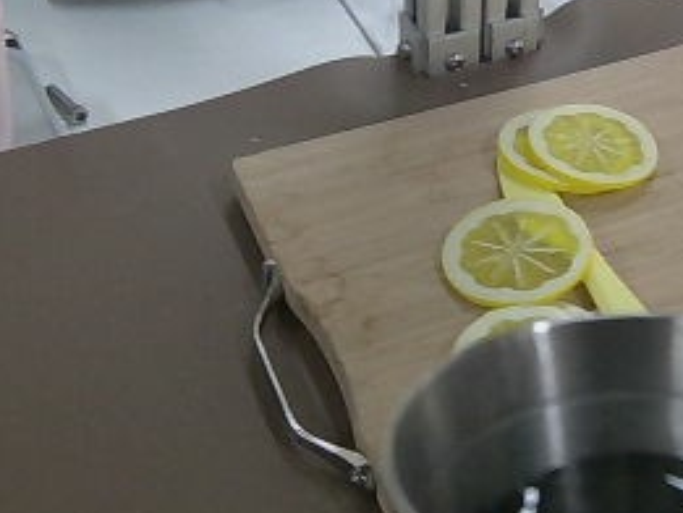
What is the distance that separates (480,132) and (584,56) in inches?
3.77

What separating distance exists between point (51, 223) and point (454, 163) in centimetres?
17.1

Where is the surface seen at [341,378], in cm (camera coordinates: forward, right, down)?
(44.5, 0.1, 4.3)

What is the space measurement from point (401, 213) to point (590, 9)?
201mm

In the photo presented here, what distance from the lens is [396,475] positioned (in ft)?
0.666

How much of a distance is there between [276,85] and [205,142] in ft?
0.161

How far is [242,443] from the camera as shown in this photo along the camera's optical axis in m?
0.445

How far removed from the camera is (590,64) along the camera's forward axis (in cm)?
59.1

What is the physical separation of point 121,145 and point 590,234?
221 millimetres

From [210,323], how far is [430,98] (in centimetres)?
16.3

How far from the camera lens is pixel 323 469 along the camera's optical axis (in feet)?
1.426

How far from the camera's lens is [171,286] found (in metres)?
0.505

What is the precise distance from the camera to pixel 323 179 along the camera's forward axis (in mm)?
520

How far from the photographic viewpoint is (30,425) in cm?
45.9

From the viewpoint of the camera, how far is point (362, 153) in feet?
1.743

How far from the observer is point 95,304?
0.501 metres

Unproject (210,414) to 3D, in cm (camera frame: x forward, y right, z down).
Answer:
(45.6, -4.6, 5.6)

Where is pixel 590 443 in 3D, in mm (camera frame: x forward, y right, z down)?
(229, 47, 36)
